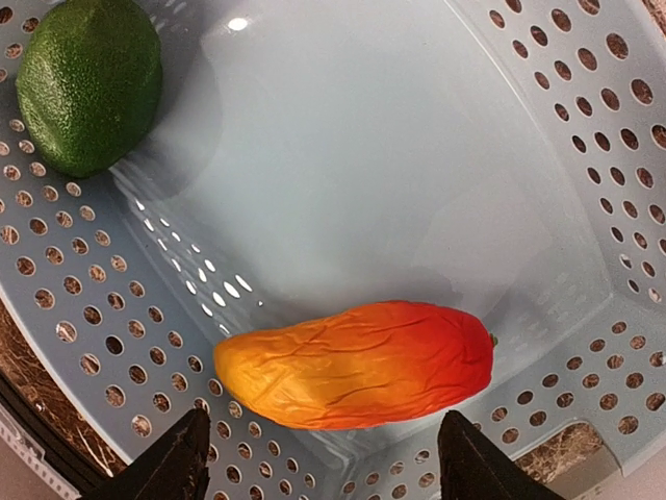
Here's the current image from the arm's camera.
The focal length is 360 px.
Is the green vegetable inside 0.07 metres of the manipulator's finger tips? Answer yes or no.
no

